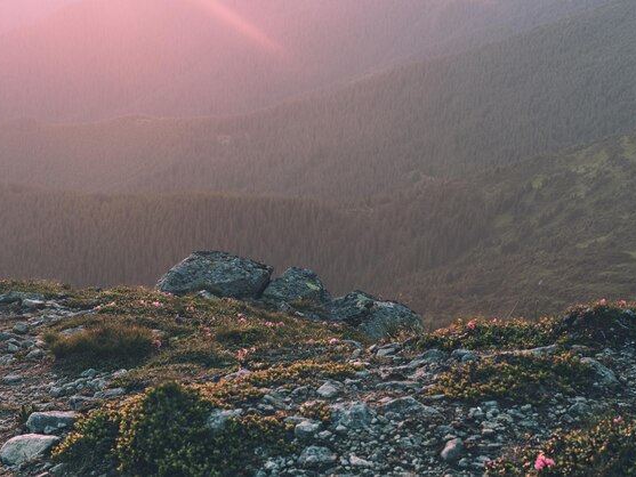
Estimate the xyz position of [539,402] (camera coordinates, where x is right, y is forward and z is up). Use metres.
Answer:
(3.98, 9.14, -2.95)

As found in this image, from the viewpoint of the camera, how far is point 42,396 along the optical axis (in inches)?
480

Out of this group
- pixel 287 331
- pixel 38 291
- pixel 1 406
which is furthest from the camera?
pixel 38 291

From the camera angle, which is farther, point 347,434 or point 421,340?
point 421,340

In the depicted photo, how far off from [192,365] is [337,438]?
19.8 ft

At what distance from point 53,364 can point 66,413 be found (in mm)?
4290

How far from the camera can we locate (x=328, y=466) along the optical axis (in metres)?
7.99

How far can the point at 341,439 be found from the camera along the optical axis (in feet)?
28.2

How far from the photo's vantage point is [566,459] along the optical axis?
7.06 m

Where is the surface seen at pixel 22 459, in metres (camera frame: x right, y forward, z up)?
(-5.19, 9.15, -3.88)

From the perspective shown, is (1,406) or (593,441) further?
(1,406)

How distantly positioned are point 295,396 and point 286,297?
56.1 feet

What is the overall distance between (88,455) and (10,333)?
9.80 meters

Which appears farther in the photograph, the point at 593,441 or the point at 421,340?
the point at 421,340

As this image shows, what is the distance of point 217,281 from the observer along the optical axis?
26957mm

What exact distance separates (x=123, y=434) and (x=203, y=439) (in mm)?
1425

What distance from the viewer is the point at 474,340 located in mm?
12374

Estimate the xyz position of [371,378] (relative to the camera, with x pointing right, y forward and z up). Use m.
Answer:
(1.17, 11.15, -3.05)

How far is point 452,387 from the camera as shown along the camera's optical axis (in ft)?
32.6

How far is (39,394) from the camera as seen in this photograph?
40.5 feet

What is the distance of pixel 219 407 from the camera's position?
30.8ft

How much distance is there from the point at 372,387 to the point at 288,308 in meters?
14.2

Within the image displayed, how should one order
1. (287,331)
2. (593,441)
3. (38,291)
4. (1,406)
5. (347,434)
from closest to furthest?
(593,441), (347,434), (1,406), (287,331), (38,291)
